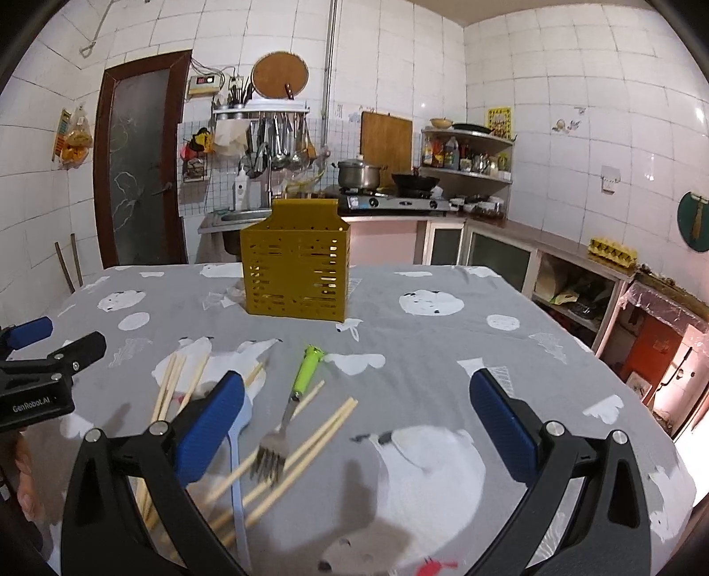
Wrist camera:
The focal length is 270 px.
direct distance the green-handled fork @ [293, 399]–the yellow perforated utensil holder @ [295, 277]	18.0 centimeters.
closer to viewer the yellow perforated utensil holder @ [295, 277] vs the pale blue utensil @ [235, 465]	The pale blue utensil.
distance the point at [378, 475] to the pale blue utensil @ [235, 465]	11.3 centimeters.
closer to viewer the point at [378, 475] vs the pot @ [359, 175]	The point at [378, 475].
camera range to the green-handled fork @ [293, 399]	24.4 centimeters.
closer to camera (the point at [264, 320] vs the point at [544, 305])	The point at [264, 320].
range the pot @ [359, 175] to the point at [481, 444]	144.3 centimeters.
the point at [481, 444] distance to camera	19.5 centimeters.
